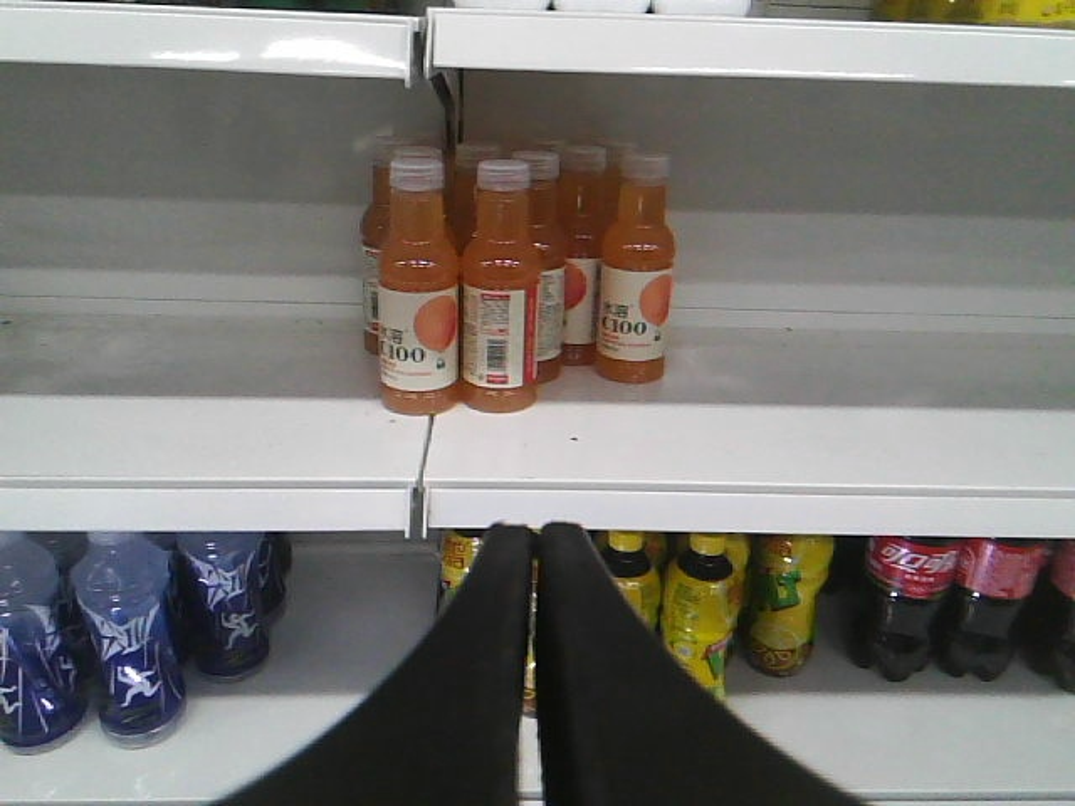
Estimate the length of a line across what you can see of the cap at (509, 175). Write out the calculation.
Actual size ≈ 3.7 cm
Endpoints: (477, 175), (528, 175)
Size in pixels = 528 - 477 = 51 px
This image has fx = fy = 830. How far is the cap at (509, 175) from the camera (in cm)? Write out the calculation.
Depth = focal length · actual size / size in pixels = 830 · 3.7 / 51 = 60.2 cm
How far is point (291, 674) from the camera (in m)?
0.804
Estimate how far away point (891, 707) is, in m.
0.791
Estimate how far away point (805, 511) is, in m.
0.580
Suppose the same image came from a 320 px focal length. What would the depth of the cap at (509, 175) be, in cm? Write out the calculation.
Depth = focal length · actual size / size in pixels = 320 · 3.7 / 51 = 23.2 cm
